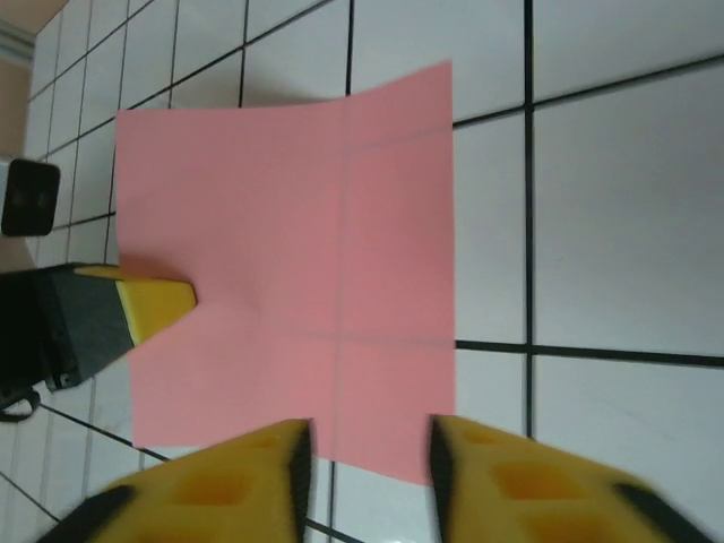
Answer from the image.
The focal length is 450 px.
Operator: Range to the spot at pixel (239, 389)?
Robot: 26.2 cm
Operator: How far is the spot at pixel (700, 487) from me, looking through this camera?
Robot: 14.0 cm
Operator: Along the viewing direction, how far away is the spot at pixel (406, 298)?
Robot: 21.3 cm
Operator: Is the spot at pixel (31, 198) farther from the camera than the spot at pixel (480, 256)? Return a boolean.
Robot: True
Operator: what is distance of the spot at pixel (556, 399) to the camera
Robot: 16.8 cm
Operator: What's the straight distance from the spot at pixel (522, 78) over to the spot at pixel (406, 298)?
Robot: 10.8 cm
